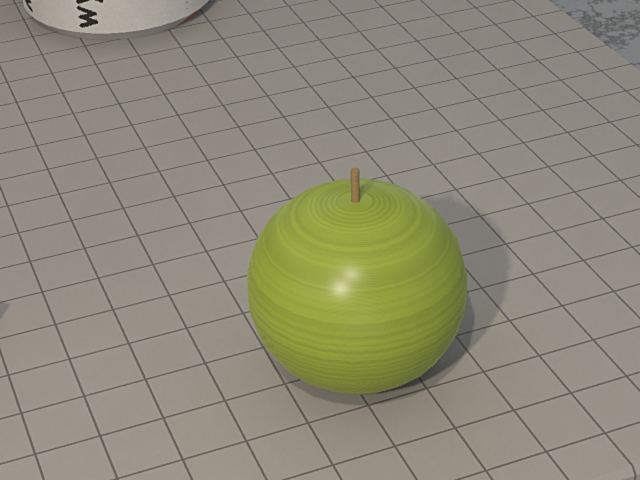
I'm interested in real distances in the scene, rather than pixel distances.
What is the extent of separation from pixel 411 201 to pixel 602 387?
3.20 inches

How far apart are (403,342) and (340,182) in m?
0.052

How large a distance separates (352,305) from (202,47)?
0.257 m

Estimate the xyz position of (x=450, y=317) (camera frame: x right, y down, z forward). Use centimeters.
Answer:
(3.7, 2.2, 39.4)

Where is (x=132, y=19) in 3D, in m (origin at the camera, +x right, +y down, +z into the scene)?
(-0.081, -0.095, 0.606)

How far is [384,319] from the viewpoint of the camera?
1.248 feet

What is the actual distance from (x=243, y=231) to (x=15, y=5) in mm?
223

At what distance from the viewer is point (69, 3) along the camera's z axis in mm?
603

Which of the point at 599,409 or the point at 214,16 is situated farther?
the point at 214,16

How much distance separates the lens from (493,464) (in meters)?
0.390

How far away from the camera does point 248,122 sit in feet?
1.811

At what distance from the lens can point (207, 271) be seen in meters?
0.470

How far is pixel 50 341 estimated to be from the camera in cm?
44.1

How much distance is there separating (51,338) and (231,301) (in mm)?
59

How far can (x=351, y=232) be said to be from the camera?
1.260ft

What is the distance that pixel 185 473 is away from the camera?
0.391 meters

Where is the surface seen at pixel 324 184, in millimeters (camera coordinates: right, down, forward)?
(1, -16, 409)

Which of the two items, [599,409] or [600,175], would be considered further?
[600,175]

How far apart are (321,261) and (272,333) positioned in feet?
0.090

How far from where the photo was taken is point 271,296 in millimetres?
390

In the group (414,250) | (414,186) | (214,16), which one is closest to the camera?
(414,250)

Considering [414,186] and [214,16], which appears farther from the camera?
[214,16]

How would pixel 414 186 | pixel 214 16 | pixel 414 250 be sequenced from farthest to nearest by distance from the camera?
pixel 214 16, pixel 414 186, pixel 414 250
